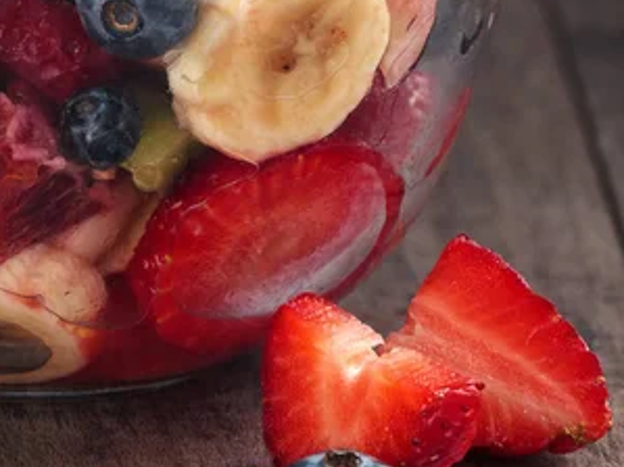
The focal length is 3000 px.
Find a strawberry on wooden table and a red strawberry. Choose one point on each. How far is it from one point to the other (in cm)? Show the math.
Strawberry on wooden table: at (508, 353), depth ~ 40.0 cm
Red strawberry: at (261, 240), depth ~ 38.9 cm
Difference across the image ~ 3.7 cm
Depth difference = 40.0 - 38.9 = 1.1 cm
Total distance = sqrt(difference across the image**2 + depth difference**2) = sqrt(3.7**2 + 1.1**2) = 3.9 cm
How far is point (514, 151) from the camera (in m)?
0.52
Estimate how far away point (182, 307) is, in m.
0.39
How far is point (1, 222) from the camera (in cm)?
38.0
